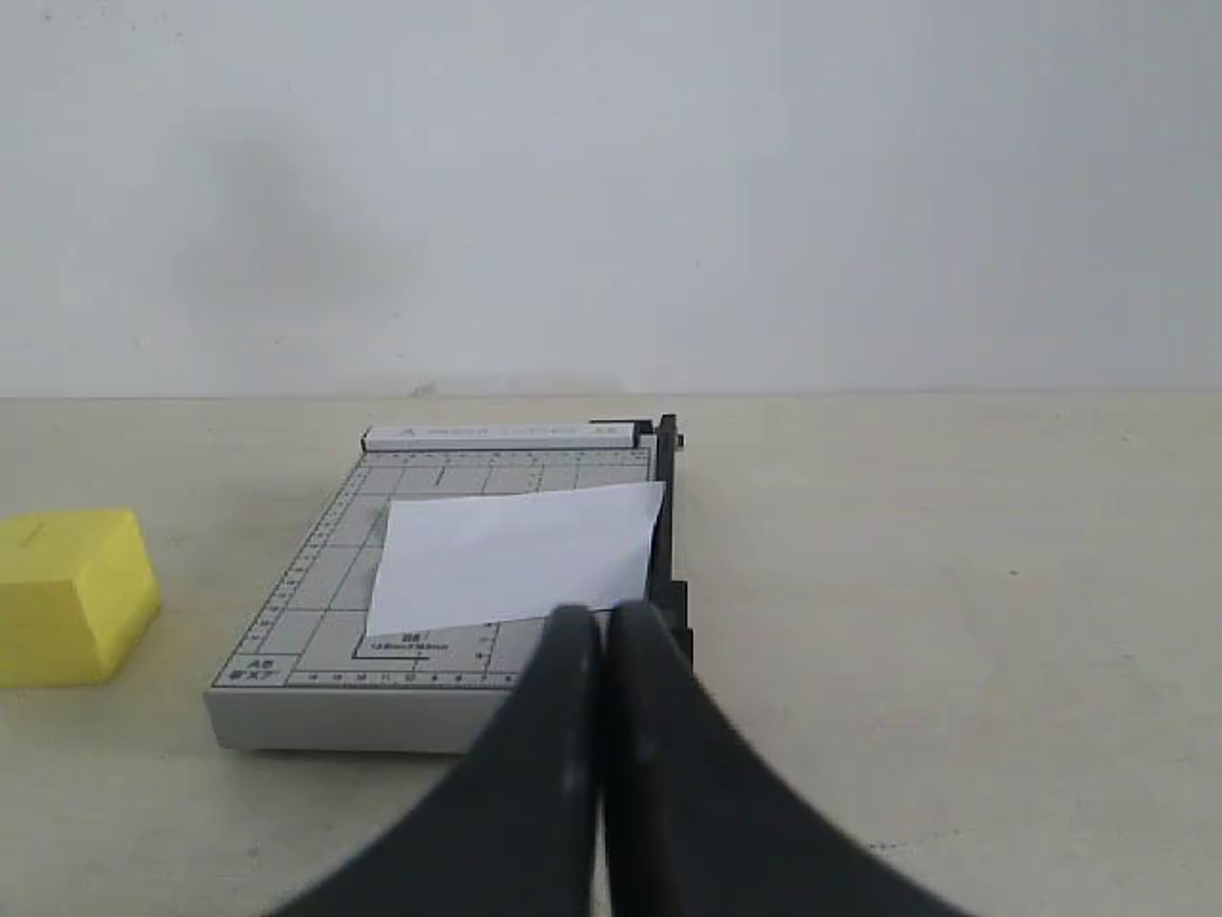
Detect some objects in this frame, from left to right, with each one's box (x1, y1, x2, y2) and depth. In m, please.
1. yellow block: [0, 510, 160, 688]; 0.433 m
2. gray paper cutter: [204, 415, 691, 753]; 0.388 m
3. white paper sheet: [367, 481, 664, 636]; 0.454 m

